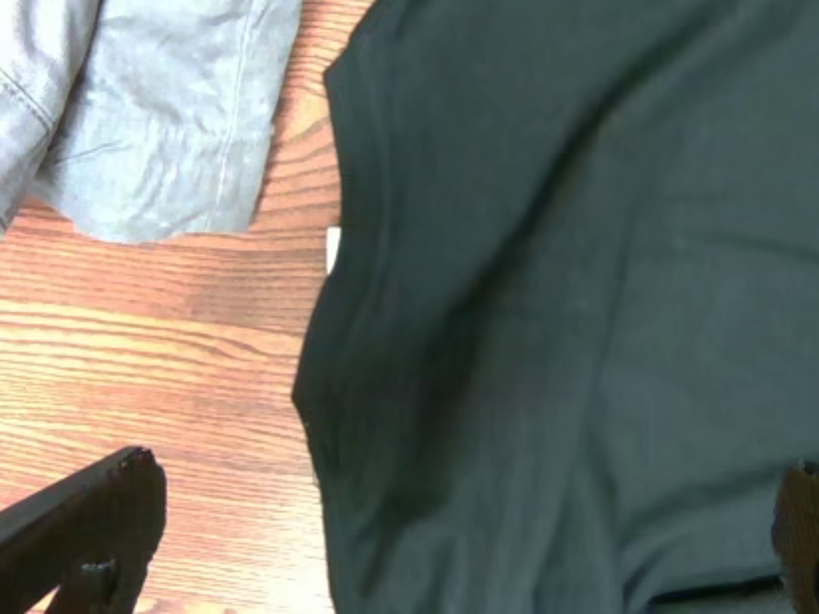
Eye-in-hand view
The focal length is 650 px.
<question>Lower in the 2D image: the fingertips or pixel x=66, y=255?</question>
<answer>The fingertips</answer>
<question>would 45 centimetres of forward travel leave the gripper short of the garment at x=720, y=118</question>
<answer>Nope</answer>
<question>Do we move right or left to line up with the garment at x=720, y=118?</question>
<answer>Right</answer>
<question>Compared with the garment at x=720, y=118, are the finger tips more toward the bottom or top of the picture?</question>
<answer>Bottom</answer>
